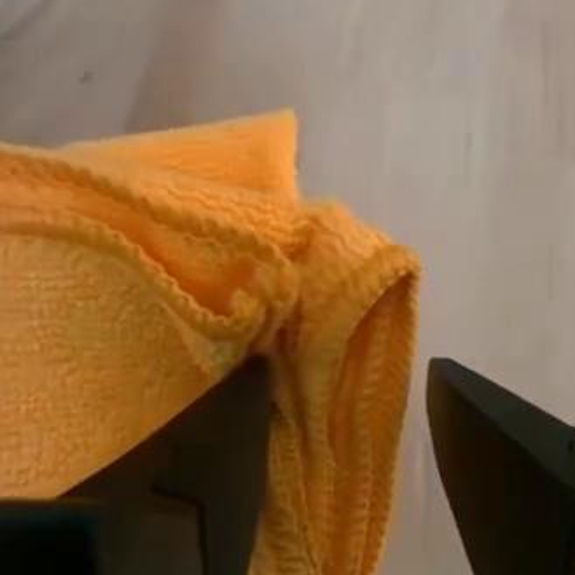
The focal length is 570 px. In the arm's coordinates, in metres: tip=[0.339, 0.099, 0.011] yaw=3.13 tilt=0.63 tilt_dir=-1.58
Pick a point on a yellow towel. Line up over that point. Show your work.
Yellow towel: at (49, 287)
Where the gripper would land: (356, 383)
Gap right in the picture ≈ -0.069 m
Gap up in the picture ≈ 0.023 m
Picture right, in the arm's axes = (cos(yaw), sin(yaw)) = (cos(3.13), sin(3.13)) = (-1.000, 0.012)
Picture up, in the arm's axes = (-sin(yaw), cos(yaw)) = (-0.012, -1.000)
Move = gap right · picture right + gap up · picture up = -0.069 · (-1.000, 0.012) + 0.023 · (-0.012, -1.000) = (0.069, -0.024) m
Target = tip + move = (0.339, 0.099) + (0.069, -0.024) = (0.408, 0.075) m
Length of the move = √(0.069² + (-0.024)²) = 0.073 m
Lined up to begin with (within 0.02 m)? 0.073 ≥ 0.02, so no
